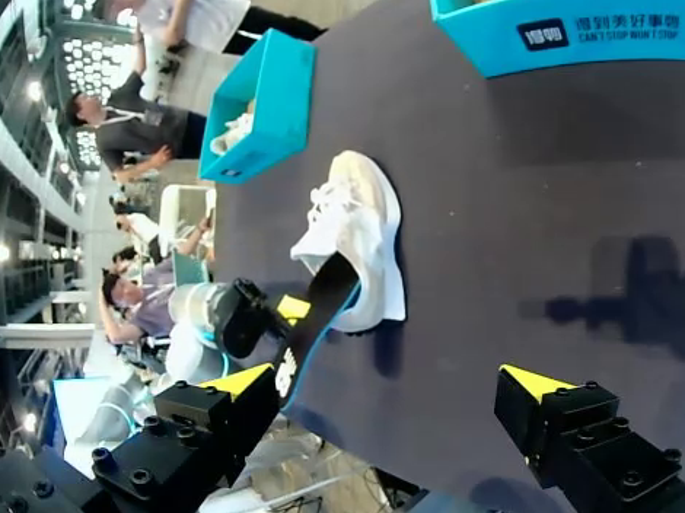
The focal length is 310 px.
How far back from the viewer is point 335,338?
0.561 m

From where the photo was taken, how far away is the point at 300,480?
213.9 centimetres

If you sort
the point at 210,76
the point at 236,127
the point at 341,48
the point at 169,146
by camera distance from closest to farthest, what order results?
the point at 341,48 < the point at 236,127 < the point at 169,146 < the point at 210,76

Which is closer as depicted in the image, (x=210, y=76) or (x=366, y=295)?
(x=366, y=295)

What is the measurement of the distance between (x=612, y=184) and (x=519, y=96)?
169mm

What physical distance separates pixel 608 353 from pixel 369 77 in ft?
1.935

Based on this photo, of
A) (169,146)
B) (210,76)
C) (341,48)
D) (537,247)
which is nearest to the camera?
(537,247)

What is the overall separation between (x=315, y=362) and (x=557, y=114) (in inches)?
23.87

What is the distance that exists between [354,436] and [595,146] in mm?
620

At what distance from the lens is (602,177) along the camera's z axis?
0.799 ft

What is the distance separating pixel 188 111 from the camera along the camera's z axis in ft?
5.704

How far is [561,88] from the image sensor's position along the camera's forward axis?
0.884 ft

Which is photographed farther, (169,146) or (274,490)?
(274,490)

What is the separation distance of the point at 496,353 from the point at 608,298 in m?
0.159

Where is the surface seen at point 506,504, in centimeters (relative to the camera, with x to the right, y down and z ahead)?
(22.6, 37.6, 29.5)

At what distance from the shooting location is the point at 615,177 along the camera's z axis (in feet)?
0.758

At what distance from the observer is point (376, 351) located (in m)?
0.488

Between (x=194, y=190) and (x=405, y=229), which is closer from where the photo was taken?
(x=405, y=229)

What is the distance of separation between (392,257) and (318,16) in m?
2.669

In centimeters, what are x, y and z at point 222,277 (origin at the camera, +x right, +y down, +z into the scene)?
(-41.9, 7.1, 100.5)

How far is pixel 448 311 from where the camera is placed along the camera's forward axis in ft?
1.295

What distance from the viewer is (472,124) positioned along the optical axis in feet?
1.205

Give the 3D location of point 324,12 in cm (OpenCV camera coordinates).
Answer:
(-24.8, -208.8, 202.5)
